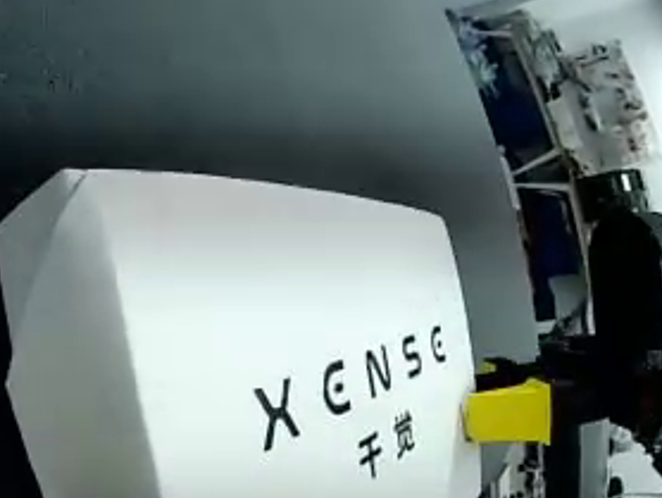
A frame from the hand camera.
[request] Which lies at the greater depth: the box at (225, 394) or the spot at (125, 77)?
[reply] The spot at (125, 77).
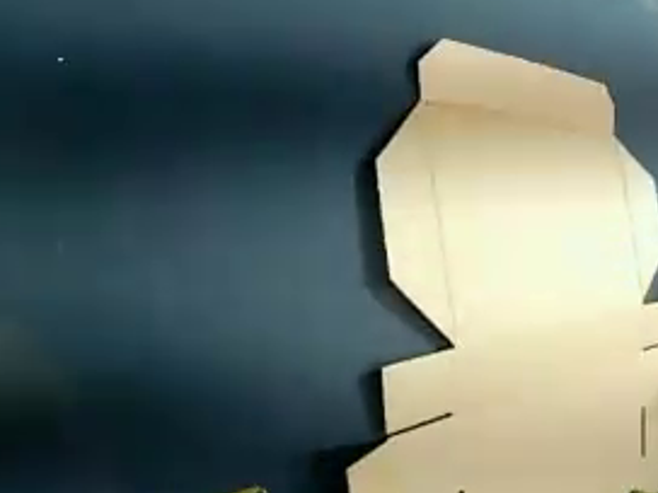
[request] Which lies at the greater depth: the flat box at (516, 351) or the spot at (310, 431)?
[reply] The flat box at (516, 351).
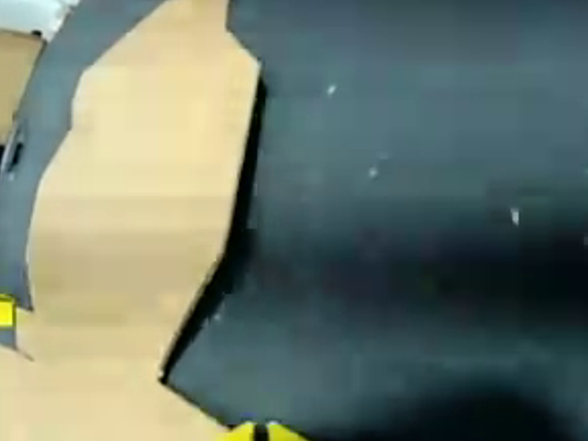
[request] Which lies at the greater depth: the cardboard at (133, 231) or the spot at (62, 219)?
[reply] The spot at (62, 219).
